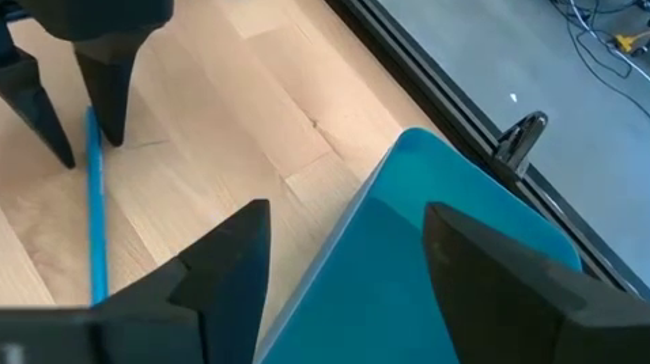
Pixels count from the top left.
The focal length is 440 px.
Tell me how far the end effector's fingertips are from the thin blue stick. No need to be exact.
About 19 cm straight-line.
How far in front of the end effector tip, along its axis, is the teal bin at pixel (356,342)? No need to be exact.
Around 9 cm forward.
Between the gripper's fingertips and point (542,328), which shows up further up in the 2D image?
The gripper's fingertips are further up in the 2D image.
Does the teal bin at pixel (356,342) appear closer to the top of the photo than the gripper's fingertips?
No.
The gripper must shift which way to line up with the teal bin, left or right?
right
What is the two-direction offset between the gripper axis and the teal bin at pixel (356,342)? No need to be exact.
It's 2 cm right and 12 cm down.
